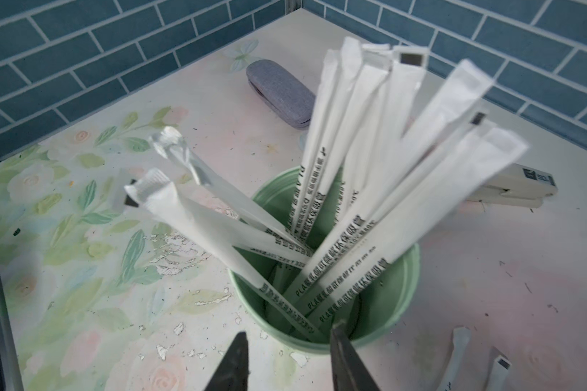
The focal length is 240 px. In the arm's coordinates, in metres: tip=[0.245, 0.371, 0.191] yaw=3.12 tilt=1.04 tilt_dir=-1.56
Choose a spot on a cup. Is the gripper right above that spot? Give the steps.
Cup: pixel (407, 277)
Where the gripper would land: (292, 359)
Gap right in the picture ≈ 0.066 m
Gap up in the picture ≈ 0.032 m
Picture right, in the arm's axes = (cos(yaw), sin(yaw)) = (cos(3.12), sin(3.12)) = (-1.000, 0.022)
Picture up, in the arm's axes = (-sin(yaw), cos(yaw)) = (-0.022, -1.000)
Move = gap right * picture right + gap up * picture up = 0.066 * (-1.000, 0.022) + 0.032 * (-0.022, -1.000) = (-0.067, -0.031) m
New position = tip + move = (0.245, 0.371) + (-0.067, -0.031) = (0.178, 0.340) m
Length of the move = sqrt((-0.067)^2 + (-0.031)^2) = 0.074 m
Lined up (within 0.02 m)? 0.074 >= 0.02, so no
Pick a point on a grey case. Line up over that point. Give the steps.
Grey case: pixel (280, 89)
Where the gripper would land: (292, 359)
Gap right in the picture ≈ -0.017 m
Gap up in the picture ≈ 0.346 m
Picture right, in the arm's axes = (cos(yaw), sin(yaw)) = (cos(3.12), sin(3.12)) = (-1.000, 0.022)
Picture up, in the arm's axes = (-sin(yaw), cos(yaw)) = (-0.022, -1.000)
Move = gap right * picture right + gap up * picture up = -0.017 * (-1.000, 0.022) + 0.346 * (-0.022, -1.000) = (0.009, -0.346) m
New position = tip + move = (0.245, 0.371) + (0.009, -0.346) = (0.254, 0.025) m
Length of the move = sqrt(0.009^2 + (-0.346)^2) = 0.346 m
Lined up already (within 0.02 m)? 0.346 >= 0.02, so no
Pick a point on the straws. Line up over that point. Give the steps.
Straws: pixel (364, 146)
Where the gripper would land: (292, 359)
Gap right in the picture ≈ 0.045 m
Gap up in the picture ≈ 0.091 m
Picture right, in the arm's axes = (cos(yaw), sin(yaw)) = (cos(3.12), sin(3.12)) = (-1.000, 0.022)
Picture up, in the arm's axes = (-sin(yaw), cos(yaw)) = (-0.022, -1.000)
Move = gap right * picture right + gap up * picture up = 0.045 * (-1.000, 0.022) + 0.091 * (-0.022, -1.000) = (-0.047, -0.090) m
New position = tip + move = (0.245, 0.371) + (-0.047, -0.090) = (0.198, 0.281) m
Length of the move = sqrt((-0.047)^2 + (-0.090)^2) = 0.102 m
Lined up already (within 0.02 m)? 0.102 >= 0.02, so no
